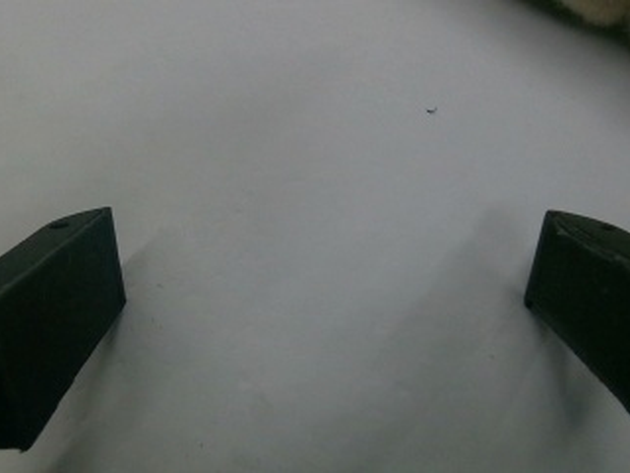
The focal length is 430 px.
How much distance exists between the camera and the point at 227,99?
12.1 centimetres

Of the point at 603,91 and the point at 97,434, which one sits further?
the point at 603,91

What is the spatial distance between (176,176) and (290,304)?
0.045 meters

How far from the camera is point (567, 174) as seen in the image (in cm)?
11.7

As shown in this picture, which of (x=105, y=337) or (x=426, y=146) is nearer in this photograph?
(x=105, y=337)

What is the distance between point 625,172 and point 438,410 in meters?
0.084

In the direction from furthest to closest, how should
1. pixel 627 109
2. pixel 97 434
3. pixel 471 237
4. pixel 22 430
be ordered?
pixel 627 109 > pixel 471 237 > pixel 97 434 > pixel 22 430

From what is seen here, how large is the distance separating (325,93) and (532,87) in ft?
0.204

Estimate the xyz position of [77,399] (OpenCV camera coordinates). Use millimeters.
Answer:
(-49, 34, 86)

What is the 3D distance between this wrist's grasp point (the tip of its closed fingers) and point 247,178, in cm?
2.1

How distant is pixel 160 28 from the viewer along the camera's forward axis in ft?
0.430

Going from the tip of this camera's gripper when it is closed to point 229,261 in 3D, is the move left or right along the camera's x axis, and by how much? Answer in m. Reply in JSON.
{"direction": "left", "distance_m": 0.021}

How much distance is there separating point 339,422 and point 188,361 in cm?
3.4

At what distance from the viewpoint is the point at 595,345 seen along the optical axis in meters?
0.071

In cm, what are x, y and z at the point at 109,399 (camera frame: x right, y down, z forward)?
(-4.3, 3.4, 8.6)

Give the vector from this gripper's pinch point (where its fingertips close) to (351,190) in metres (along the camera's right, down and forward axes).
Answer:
(0.009, -0.007, 0.003)

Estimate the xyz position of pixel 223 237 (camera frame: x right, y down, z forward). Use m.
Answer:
(-0.022, 0.000, 0.103)

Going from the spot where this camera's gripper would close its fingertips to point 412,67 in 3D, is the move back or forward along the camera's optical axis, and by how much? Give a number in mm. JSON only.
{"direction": "forward", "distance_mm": 23}

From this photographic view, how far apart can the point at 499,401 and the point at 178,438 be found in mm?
67

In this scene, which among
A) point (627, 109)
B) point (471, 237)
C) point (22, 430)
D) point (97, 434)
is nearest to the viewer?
point (22, 430)

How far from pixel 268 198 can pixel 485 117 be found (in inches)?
2.63

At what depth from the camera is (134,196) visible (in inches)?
4.19

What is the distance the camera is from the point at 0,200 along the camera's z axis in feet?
0.341

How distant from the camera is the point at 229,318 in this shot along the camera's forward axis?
95 millimetres

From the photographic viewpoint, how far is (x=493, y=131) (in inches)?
4.79

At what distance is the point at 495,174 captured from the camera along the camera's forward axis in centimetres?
11.5

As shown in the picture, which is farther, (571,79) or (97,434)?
(571,79)
